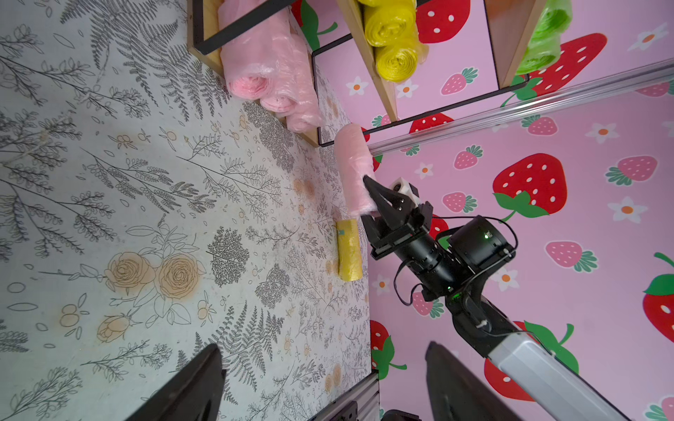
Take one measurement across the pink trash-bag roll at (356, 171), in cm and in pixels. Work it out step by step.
Actual span: about 13.3 cm
Endpoints: (346, 125), (366, 213)
Span in the image = sqrt((366 - 346)^2 + (213 - 125)^2) = 90 px
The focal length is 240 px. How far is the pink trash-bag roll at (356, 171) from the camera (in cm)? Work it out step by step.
Distance from the camera = focal length * actual span / span in the image = 240 * 13.3 / 90 = 35.5 cm
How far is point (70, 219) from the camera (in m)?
0.16
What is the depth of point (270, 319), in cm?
31.8
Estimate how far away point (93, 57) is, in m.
0.18
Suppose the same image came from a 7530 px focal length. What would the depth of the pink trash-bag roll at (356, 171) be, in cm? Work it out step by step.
Distance from the camera = focal length * actual span / span in the image = 7530 * 13.3 / 90 = 1112.8 cm
